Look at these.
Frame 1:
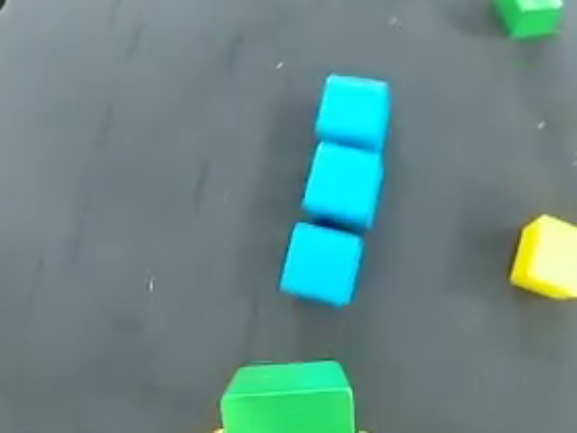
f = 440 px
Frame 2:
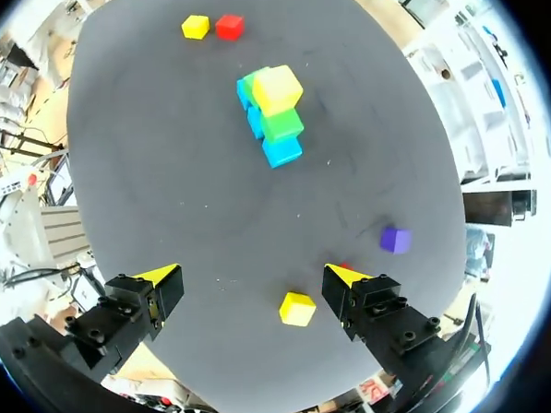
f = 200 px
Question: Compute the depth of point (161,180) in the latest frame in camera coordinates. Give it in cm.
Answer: 19.8 cm

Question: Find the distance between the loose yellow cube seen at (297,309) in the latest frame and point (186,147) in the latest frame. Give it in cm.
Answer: 22.4 cm

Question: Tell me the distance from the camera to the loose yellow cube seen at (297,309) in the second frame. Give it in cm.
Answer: 19.6 cm

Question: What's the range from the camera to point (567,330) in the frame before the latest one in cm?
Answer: 18.4 cm

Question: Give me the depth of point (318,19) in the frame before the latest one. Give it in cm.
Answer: 25.4 cm

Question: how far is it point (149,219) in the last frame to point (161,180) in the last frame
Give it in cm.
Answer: 5.1 cm

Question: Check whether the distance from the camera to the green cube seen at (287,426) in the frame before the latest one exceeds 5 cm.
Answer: yes

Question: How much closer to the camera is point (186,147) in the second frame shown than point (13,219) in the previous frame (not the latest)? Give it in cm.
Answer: 7.9 cm

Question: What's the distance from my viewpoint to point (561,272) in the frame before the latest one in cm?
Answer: 16.5 cm

